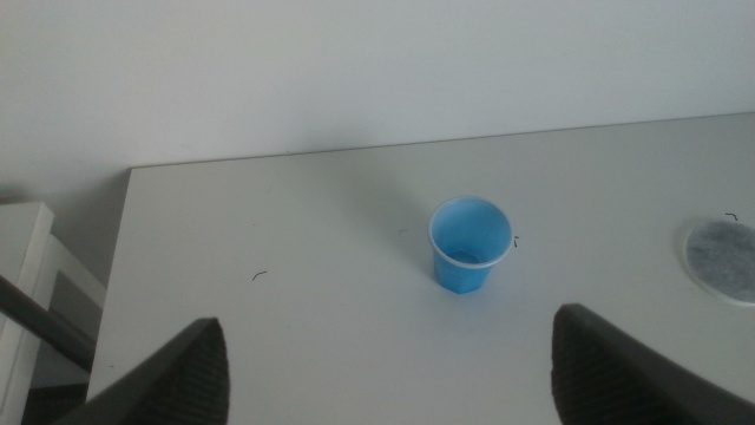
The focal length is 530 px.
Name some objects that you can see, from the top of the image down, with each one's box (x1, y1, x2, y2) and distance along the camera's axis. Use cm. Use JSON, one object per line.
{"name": "blue plastic cup", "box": [428, 196, 513, 294], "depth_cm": 49.9}
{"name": "dark metal pole", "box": [0, 275, 94, 372], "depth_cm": 38.0}

